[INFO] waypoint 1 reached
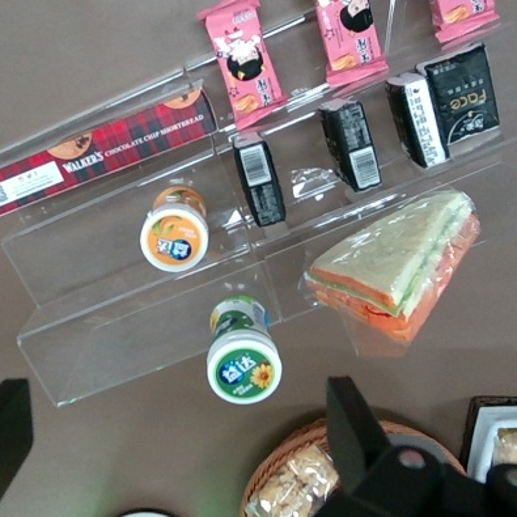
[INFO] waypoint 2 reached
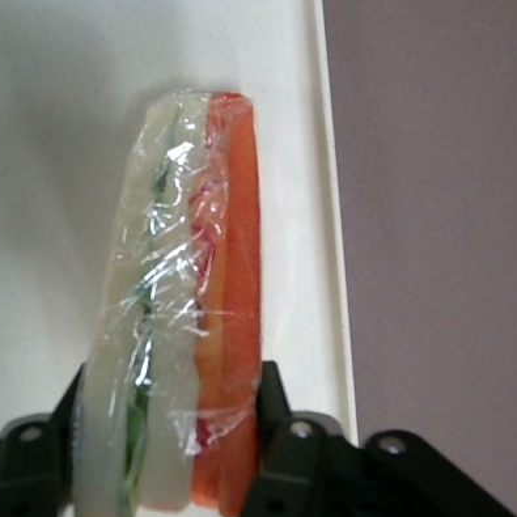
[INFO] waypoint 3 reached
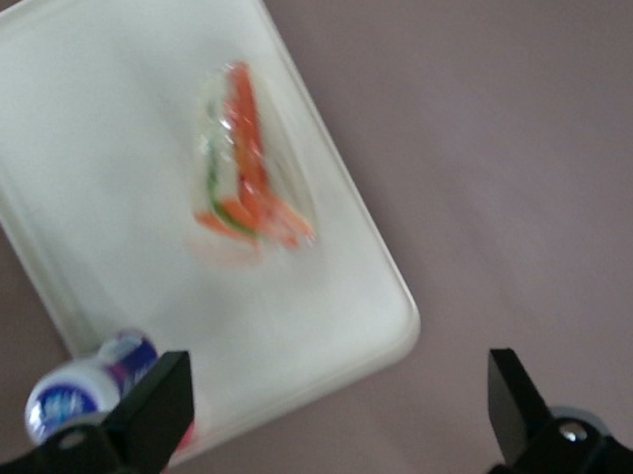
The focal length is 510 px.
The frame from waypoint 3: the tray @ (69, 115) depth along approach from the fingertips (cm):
25
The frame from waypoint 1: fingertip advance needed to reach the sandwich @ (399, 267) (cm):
19
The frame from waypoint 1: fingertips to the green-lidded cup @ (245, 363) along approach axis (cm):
21
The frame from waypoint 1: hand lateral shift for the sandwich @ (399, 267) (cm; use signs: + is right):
+14
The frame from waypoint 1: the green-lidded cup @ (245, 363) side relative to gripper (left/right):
right
